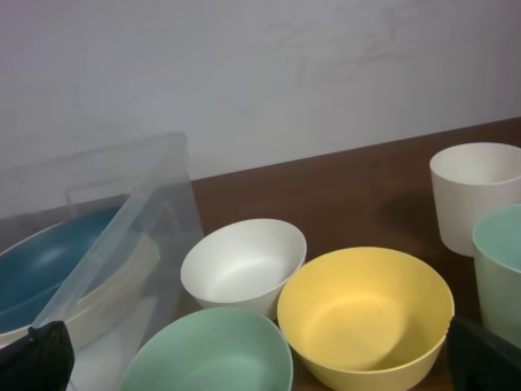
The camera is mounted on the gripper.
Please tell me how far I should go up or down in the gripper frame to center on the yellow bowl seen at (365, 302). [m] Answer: Down by 0.136 m.
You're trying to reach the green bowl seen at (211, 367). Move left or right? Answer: Left.
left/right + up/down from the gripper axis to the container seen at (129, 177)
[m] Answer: Left by 0.145 m, down by 0.082 m.
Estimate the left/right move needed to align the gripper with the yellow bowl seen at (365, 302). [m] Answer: Right by 0.098 m.
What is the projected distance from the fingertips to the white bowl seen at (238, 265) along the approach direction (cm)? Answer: About 26.6 cm.
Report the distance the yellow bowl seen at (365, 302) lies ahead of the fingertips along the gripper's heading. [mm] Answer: About 183 mm.
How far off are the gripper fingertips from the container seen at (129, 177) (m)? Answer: About 0.380 m.
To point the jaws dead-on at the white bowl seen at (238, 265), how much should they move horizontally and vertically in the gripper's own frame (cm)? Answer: Left by 1.4 cm, down by 15.5 cm.
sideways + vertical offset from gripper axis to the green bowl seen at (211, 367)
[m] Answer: Left by 0.032 m, down by 0.170 m.
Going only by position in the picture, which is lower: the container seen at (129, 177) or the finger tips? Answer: The finger tips.
